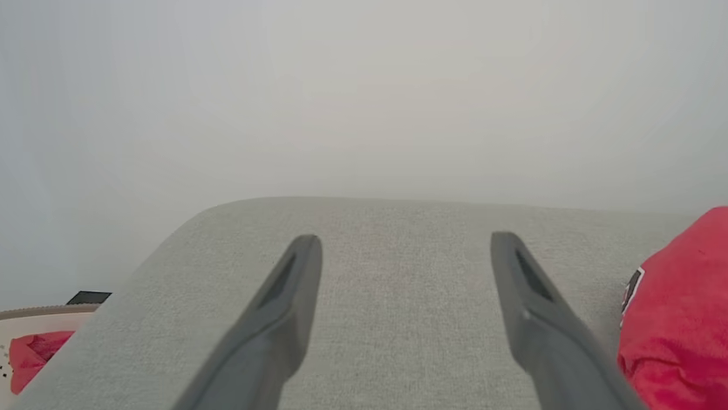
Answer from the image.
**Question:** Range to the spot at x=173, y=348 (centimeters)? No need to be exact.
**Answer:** About 34 cm

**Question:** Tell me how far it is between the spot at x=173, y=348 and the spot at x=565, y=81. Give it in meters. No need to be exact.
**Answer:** About 0.59 m

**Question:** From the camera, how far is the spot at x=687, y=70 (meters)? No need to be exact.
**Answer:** About 0.57 m

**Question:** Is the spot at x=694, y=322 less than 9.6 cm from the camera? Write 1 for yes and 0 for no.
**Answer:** 0

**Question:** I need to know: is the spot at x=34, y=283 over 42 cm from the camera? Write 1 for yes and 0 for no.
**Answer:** 1

